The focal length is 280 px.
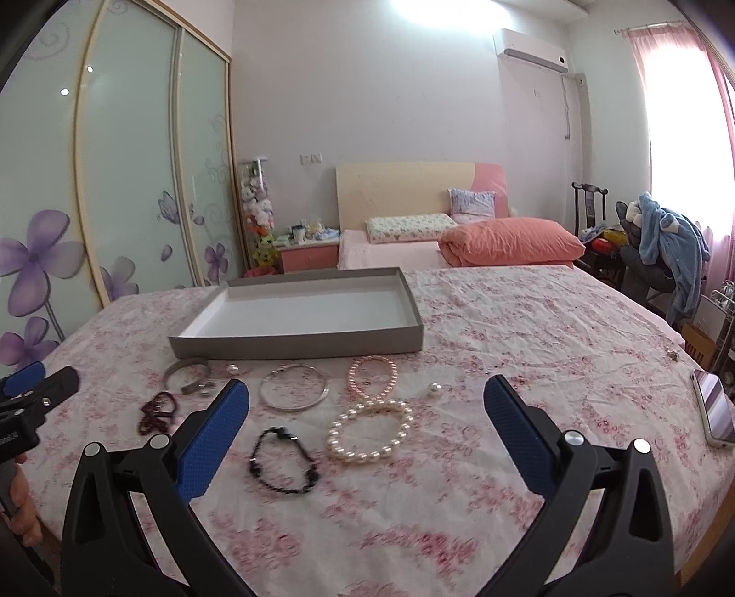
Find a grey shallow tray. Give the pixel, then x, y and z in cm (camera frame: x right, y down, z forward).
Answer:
[299, 343], at (-7.6, 5.1, 30.8)

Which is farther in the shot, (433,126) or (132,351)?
(433,126)

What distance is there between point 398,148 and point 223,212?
1537 mm

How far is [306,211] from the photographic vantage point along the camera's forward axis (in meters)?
2.341

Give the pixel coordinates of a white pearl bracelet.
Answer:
(370, 430)

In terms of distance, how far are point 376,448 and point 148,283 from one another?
1.456 meters

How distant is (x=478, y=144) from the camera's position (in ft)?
7.051

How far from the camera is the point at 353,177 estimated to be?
85.75 inches

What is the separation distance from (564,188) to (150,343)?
3379 millimetres

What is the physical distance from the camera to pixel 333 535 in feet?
0.443

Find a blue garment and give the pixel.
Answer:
(666,248)

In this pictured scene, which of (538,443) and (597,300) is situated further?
(597,300)

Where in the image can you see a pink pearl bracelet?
(372,379)

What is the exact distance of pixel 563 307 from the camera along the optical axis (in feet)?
1.259

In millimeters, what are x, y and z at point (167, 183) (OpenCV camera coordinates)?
(-1161, -670, 1253)

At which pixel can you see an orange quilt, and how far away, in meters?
(510, 241), 1.193 meters

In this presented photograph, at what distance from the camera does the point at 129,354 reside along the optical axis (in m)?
0.328

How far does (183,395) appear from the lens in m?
0.258

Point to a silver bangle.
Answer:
(294,391)

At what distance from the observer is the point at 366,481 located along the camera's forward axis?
0.176m

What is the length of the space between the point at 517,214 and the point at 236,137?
104.49 inches

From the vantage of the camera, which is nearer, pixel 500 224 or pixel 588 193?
pixel 500 224

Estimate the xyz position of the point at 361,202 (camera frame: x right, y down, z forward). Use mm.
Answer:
(-43, -792, 2252)
